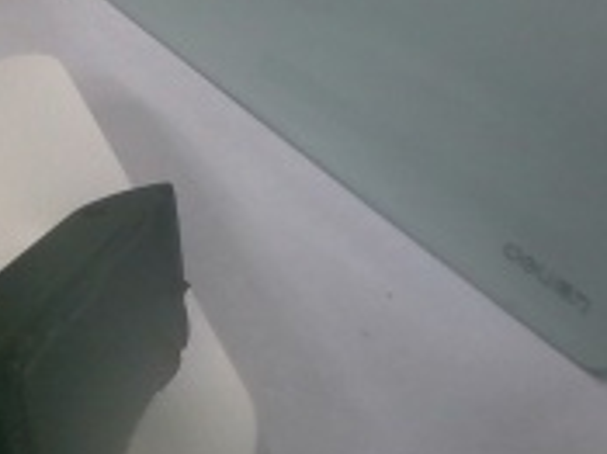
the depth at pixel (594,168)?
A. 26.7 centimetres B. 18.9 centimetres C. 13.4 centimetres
C. 13.4 centimetres
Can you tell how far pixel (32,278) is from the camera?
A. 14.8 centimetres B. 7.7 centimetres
B. 7.7 centimetres
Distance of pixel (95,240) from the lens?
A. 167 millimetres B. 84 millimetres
B. 84 millimetres
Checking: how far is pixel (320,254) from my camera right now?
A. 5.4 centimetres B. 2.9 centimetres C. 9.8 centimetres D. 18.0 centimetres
D. 18.0 centimetres
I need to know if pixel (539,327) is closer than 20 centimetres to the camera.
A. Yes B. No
A. Yes
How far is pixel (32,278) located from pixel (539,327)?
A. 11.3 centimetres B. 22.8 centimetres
A. 11.3 centimetres
